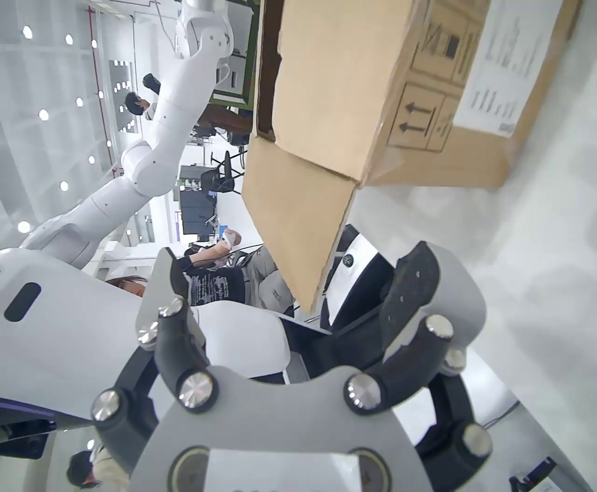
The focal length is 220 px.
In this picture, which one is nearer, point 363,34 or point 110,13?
point 363,34

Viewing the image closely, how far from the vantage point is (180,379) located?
6.1cm

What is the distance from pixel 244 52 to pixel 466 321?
2206 millimetres

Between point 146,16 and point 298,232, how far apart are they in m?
7.382

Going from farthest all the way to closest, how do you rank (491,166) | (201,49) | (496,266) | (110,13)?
(110,13)
(201,49)
(496,266)
(491,166)

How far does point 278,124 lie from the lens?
0.673ft

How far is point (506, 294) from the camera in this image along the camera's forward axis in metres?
0.192

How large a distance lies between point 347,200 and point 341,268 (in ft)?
2.329

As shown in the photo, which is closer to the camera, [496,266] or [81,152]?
[496,266]

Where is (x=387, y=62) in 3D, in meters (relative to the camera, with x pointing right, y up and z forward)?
(0.046, 0.084, 0.103)

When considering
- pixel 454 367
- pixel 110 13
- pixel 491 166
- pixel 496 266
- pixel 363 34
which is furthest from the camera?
pixel 110 13

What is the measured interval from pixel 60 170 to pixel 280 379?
648.8cm

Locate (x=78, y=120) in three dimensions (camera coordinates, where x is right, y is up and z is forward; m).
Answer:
(-4.879, 2.628, 4.722)

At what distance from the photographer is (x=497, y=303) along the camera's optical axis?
0.654 feet

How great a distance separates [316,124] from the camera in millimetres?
157

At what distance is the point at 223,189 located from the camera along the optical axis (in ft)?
10.904

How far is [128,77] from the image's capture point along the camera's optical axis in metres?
5.225

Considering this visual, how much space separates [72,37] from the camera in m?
4.150

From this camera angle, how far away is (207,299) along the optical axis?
99.5 cm

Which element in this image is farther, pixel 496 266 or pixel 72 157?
pixel 72 157

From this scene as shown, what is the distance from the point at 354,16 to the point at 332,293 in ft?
2.804

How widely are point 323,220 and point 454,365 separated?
0.394 feet

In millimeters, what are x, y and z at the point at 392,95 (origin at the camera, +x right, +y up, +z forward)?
(49, 70, 107)
